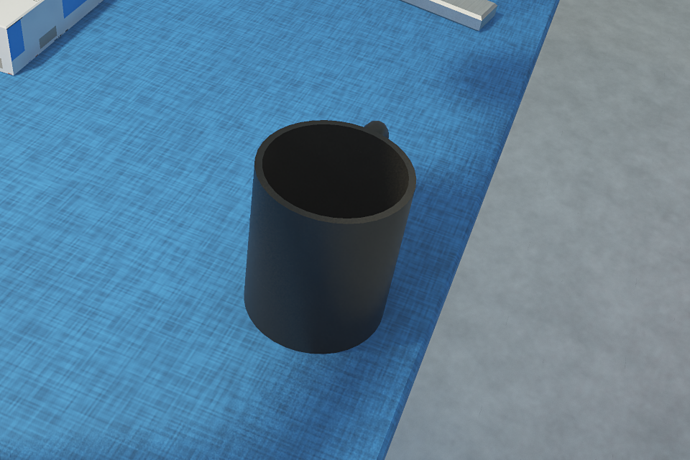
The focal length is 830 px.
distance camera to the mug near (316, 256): 32.1 centimetres.
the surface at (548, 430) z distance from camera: 110.4 centimetres.
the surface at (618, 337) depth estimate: 124.6 centimetres.
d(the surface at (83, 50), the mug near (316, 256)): 26.7 centimetres.
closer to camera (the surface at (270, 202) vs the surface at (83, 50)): The surface at (270, 202).
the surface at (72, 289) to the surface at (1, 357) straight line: 4.5 centimetres.
